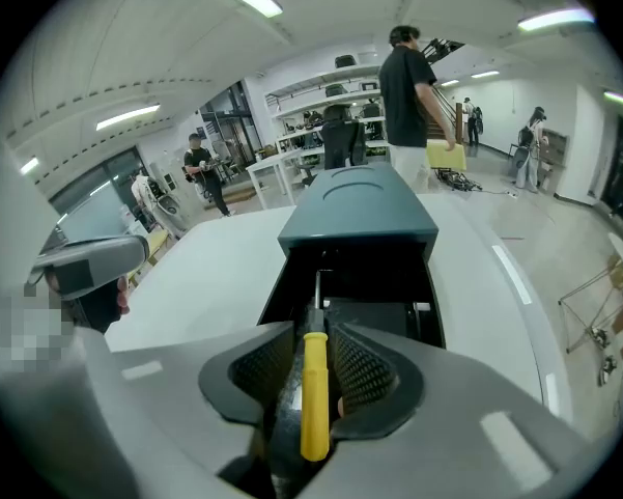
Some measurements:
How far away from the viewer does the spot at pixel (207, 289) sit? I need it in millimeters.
243 millimeters

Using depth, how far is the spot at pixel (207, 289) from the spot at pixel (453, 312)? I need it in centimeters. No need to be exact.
35 centimeters

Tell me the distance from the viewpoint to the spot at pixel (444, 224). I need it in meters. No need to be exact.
0.21 meters

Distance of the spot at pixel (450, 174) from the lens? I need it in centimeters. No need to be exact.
184 centimeters

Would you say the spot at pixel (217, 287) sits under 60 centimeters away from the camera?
Yes

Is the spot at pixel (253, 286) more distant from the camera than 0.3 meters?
No

